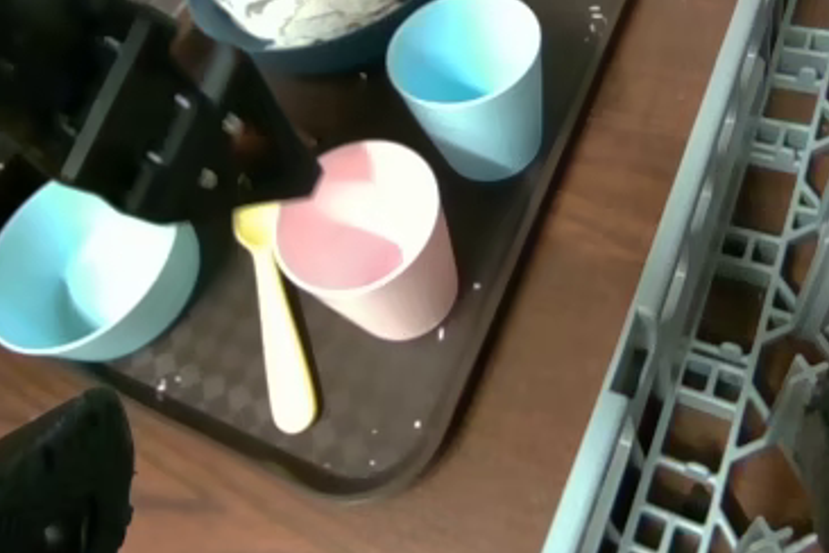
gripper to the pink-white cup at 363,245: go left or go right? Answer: Left
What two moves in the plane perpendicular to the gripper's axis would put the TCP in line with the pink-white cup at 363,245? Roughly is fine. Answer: Left by 4 cm, down by 11 cm
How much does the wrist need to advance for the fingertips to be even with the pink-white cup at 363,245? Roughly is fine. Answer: ~25 cm
